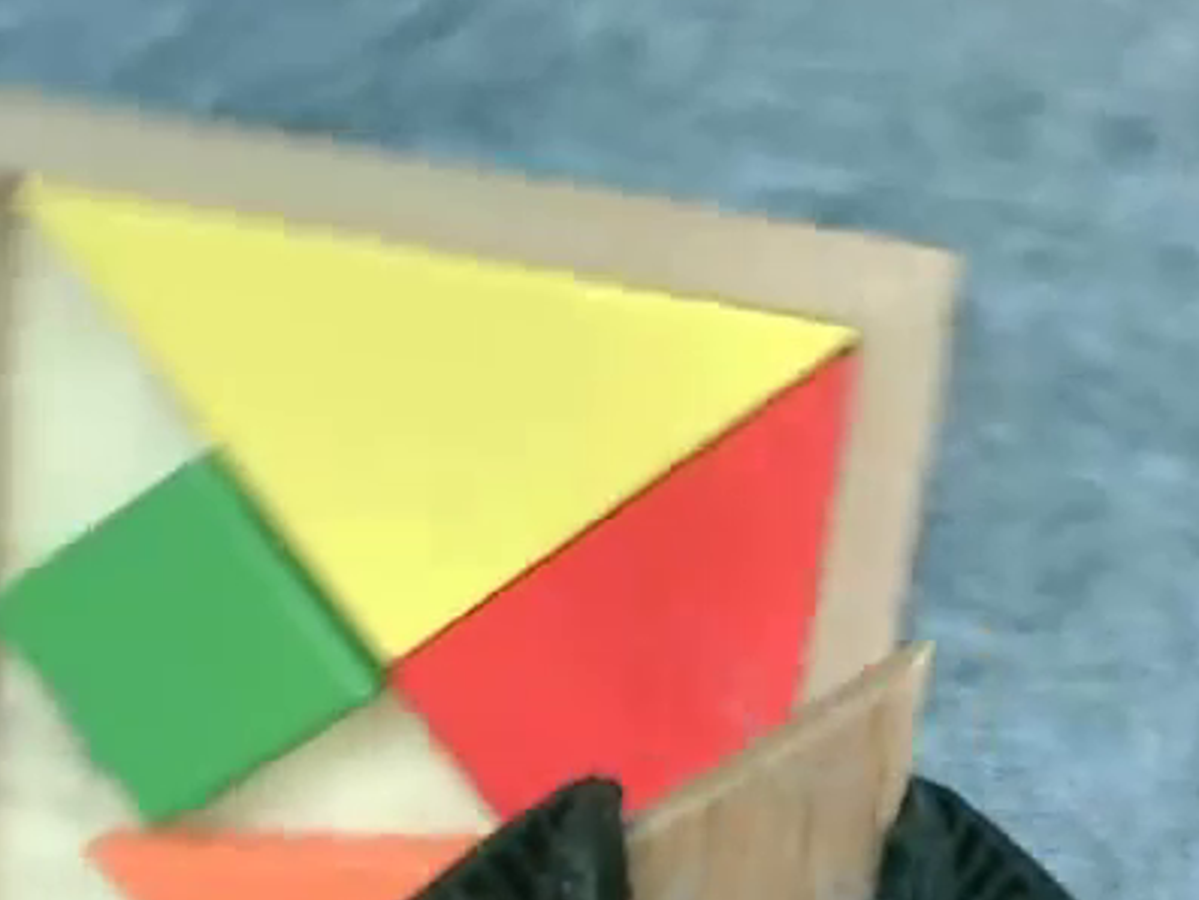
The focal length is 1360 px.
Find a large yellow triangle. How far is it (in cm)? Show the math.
Location: (436, 415)
Edges: (367, 638), (438, 255)
Span in the image = √((438 - 367)² + (638 - 255)²) = 390 px
Physical span ≈ 4.5 cm
Distance from the camera = focal length × physical span / span in the image = 1360 × 4.5 / 390 = 15.7 cm
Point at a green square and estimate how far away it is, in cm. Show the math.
Location: (179, 635)
Edges: (94, 527), (270, 757)
Span in the image = √((270 - 94)² + (757 - 527)²) = 290 px
Physical span ≈ 3.4 cm
Distance from the camera = focal length × physical span / span in the image = 1360 × 3.4 / 290 = 15.9 cm
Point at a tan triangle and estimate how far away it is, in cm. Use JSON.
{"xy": [723, 892], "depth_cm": 11.7}
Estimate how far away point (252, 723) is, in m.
0.164
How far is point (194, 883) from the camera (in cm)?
17.0
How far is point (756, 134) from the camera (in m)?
0.157
